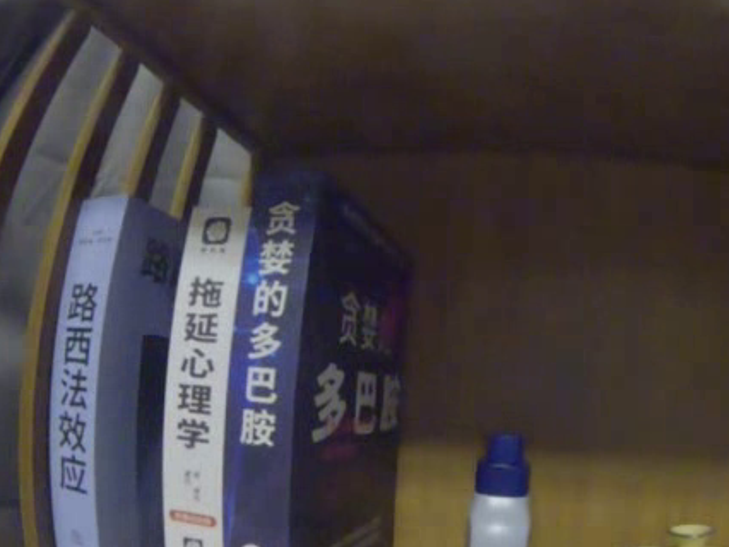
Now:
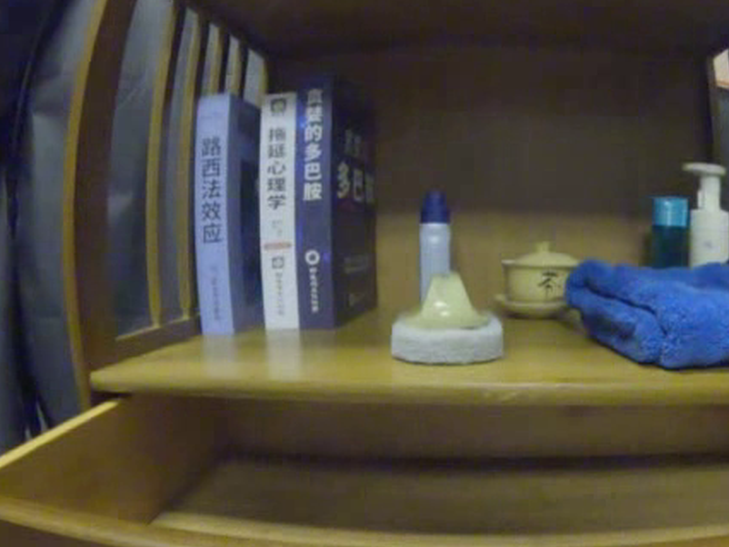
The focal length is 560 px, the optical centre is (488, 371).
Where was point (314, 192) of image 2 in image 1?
[260, 428]
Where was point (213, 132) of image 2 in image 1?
[90, 273]
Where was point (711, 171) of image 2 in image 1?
out of view
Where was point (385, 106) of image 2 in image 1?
[426, 256]
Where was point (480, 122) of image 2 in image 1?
[582, 292]
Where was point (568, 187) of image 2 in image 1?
[718, 411]
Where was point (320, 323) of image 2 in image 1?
out of view
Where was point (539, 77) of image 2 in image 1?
[679, 222]
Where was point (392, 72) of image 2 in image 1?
[445, 196]
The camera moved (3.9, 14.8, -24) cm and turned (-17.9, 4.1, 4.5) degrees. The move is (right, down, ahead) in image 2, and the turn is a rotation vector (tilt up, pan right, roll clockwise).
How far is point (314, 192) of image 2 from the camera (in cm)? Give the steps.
Match in image 1: (260, 428)
Lens distortion: too large to triangulate
Depth by eye ≈ 45.5 cm
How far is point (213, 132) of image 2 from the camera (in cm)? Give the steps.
Match in image 1: (90, 273)
Lens distortion: too large to triangulate
Depth by eye ≈ 41.1 cm
